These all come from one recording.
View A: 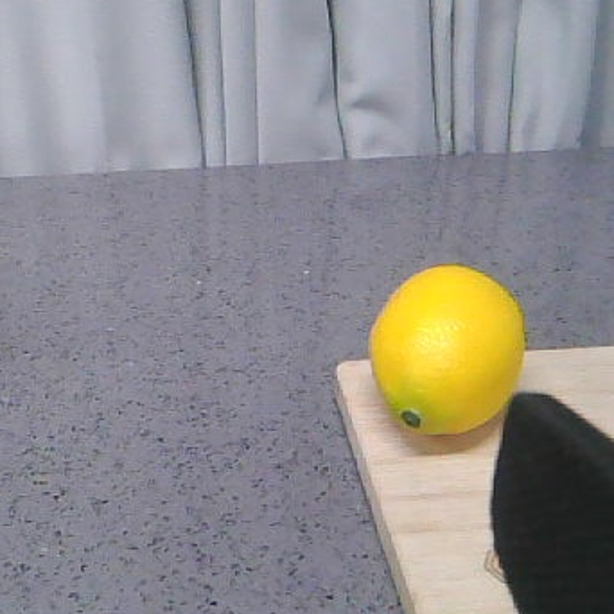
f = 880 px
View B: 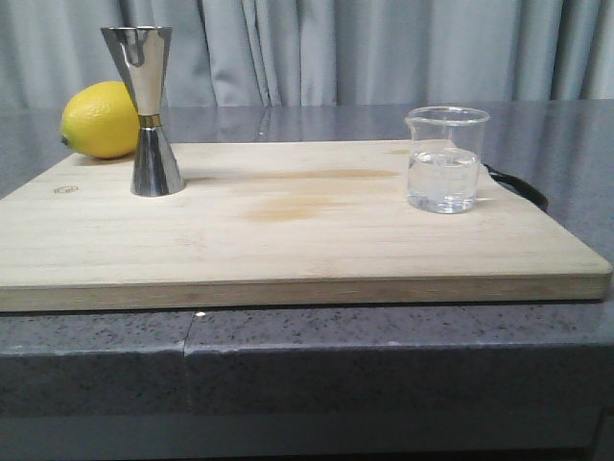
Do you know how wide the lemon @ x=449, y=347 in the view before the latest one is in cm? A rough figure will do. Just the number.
7
